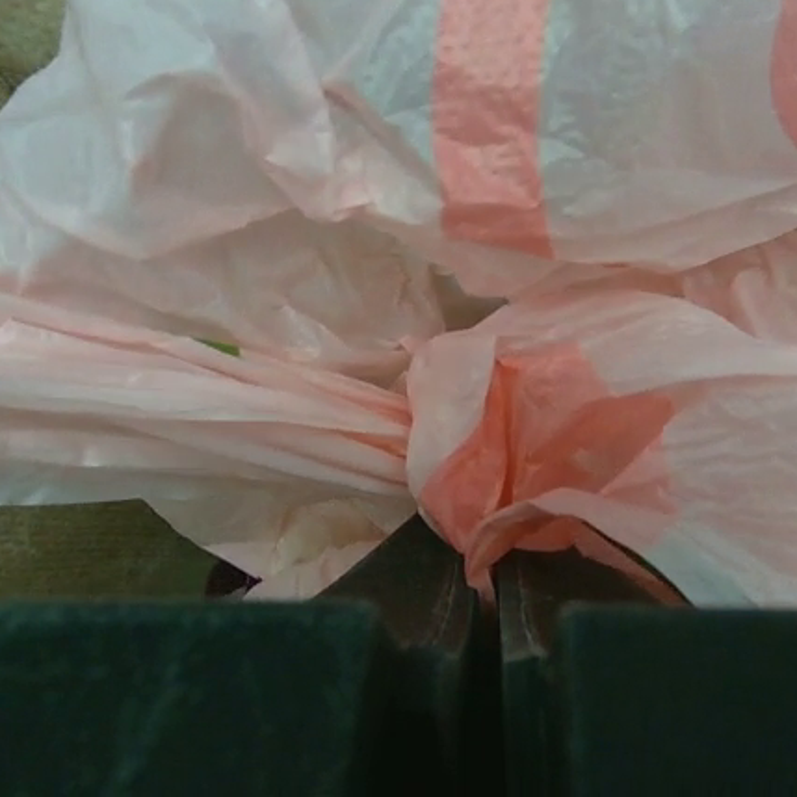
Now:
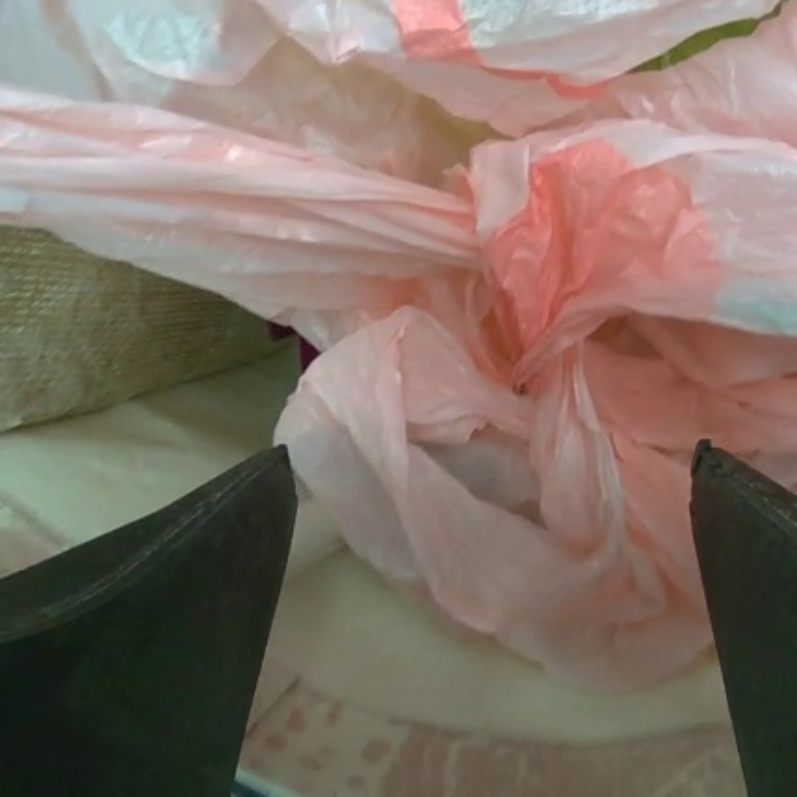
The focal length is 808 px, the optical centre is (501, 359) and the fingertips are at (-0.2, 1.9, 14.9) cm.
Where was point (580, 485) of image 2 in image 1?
out of view
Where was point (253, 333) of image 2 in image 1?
[186, 569]
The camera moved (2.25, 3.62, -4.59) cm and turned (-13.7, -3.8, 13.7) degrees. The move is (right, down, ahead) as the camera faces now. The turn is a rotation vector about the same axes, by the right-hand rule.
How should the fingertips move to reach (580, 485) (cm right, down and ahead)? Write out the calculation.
Same point in image 1: out of view, so can't triangulate
Estimated depth ~ 15.7 cm
Right of the camera = (x - centre x) * depth / focal length = (580 - 501) * 15.7 / 808 = 1.5 cm
Down from the camera = (y - centre y) * depth / focal length = (485 - 359) * 15.7 / 808 = 2.4 cm
Offset = (right, down, depth) - fingertips = (1.5, 2.4, 15.7) - (-0.2, 1.9, 14.9) = (1.7, 0.5, 0.8) cm
Between the fingers? yes
